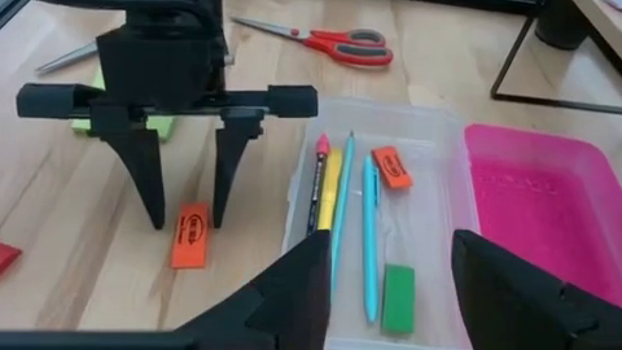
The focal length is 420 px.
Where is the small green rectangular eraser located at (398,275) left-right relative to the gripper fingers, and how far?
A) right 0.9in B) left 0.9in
A)
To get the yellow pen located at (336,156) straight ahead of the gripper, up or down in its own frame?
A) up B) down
B)
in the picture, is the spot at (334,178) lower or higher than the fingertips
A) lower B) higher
B)
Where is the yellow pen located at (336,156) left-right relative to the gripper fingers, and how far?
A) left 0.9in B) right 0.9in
A)
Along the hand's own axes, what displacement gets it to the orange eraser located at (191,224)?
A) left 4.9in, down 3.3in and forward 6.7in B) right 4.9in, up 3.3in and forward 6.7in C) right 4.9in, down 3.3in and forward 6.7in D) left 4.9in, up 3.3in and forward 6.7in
A)
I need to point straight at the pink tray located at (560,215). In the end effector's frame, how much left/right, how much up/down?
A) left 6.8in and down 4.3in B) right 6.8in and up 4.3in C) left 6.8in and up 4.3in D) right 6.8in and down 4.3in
D)
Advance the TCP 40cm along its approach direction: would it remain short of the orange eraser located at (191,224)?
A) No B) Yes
A)
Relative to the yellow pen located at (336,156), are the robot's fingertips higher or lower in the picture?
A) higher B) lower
B)
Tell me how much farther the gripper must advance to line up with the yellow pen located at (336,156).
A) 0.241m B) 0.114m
A)
